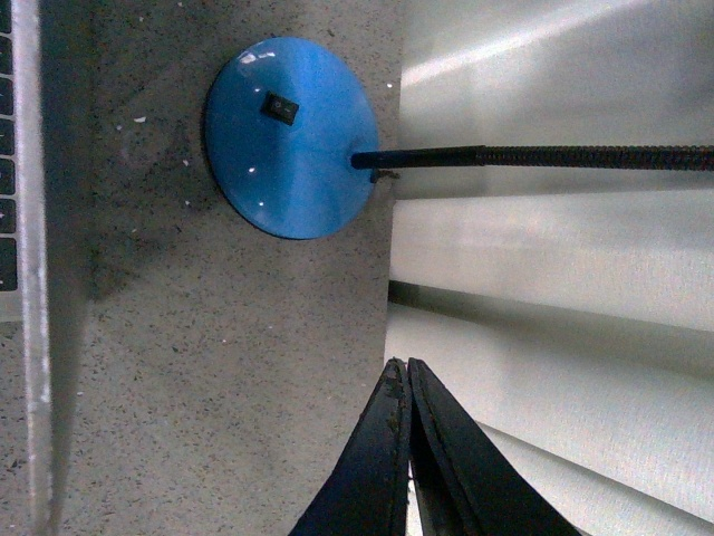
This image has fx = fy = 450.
closer to camera (point (430,262) vs point (590,118)): point (590,118)
point (228,448) depth value (cm): 31
closer one (point (451,245), point (94,252)): point (94,252)
direct distance point (228,448)–point (94,252) (cm): 16
